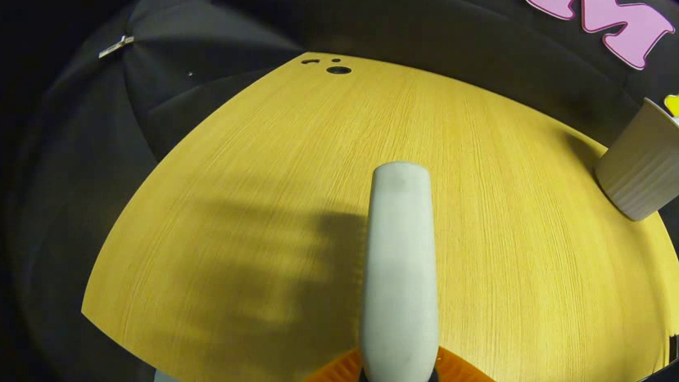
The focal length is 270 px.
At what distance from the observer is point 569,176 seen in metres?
0.35

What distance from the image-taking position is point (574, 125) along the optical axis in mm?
511

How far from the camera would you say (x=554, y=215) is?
279 millimetres

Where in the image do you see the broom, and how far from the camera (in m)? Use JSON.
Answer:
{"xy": [400, 274], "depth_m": 0.108}

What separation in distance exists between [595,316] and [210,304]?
1.413 ft

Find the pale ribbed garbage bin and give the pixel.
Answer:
(649, 164)

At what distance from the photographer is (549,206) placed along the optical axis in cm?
29.1

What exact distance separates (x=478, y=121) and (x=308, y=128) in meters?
0.32

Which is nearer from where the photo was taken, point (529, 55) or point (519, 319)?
point (519, 319)

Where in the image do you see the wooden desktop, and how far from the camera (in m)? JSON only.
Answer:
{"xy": [527, 258], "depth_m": 0.231}

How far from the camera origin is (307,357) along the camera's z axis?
0.16 meters

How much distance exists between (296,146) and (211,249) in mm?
180

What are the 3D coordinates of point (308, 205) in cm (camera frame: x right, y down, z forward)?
(-3.3, 1.7, 27.2)

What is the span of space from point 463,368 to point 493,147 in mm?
400

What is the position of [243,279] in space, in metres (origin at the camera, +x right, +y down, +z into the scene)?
(-0.089, 0.084, 0.212)

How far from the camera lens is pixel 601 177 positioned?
1.125 ft

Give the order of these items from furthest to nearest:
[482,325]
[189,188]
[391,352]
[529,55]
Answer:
[529,55] > [189,188] > [482,325] > [391,352]

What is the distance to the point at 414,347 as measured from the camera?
3.37 inches

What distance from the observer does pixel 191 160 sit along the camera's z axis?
1.052 ft

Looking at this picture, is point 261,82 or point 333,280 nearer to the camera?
point 333,280
